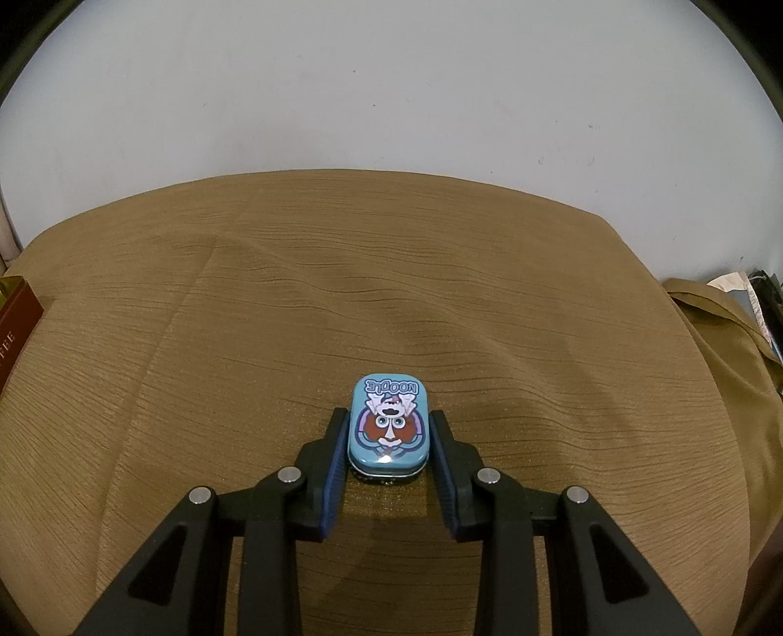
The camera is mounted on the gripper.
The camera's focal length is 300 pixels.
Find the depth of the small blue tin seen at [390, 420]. 4.0 in
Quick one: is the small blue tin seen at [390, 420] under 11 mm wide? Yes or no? no
